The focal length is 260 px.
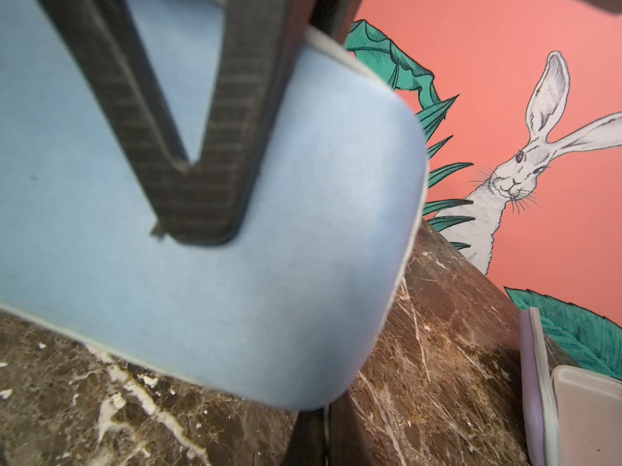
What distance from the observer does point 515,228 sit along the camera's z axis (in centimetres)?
44.5

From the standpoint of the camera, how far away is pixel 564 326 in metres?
0.420

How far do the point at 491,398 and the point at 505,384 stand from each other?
40mm

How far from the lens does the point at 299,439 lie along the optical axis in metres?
0.064

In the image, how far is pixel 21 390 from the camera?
0.470 ft

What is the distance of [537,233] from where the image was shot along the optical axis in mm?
426

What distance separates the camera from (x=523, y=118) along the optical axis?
0.414 metres

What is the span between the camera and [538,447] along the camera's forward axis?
213mm

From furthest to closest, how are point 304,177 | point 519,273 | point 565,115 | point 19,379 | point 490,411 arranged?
point 519,273
point 565,115
point 490,411
point 19,379
point 304,177

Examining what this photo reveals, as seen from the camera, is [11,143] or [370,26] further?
[370,26]

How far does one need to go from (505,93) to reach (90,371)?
60.0 centimetres

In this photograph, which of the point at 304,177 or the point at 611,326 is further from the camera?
the point at 611,326

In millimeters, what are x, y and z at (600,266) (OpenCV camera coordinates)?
(445, 47, 380)

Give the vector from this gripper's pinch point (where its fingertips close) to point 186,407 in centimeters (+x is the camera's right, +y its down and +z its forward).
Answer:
(-8.3, 4.9, 7.0)

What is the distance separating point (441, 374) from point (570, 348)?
1.124ft

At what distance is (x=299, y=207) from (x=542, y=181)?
0.525 metres

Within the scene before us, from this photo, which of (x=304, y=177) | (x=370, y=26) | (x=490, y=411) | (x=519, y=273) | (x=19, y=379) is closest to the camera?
(x=304, y=177)

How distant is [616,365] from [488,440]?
0.349m

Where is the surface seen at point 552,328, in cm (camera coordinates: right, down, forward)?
(42.0, 15.4, 43.1)

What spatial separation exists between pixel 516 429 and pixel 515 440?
0.014 metres

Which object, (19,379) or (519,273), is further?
(519,273)

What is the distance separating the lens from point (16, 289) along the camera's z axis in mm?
63

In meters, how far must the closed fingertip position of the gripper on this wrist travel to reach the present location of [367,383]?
0.154

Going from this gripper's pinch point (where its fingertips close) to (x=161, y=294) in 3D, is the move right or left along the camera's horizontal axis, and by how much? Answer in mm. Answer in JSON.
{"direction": "left", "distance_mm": 37}

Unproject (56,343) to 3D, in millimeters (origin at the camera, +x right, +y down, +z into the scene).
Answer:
(-152, 62, 161)

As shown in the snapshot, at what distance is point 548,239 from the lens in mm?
416

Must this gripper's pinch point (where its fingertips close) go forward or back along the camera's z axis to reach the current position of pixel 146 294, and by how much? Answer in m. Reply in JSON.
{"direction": "back", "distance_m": 0.035}
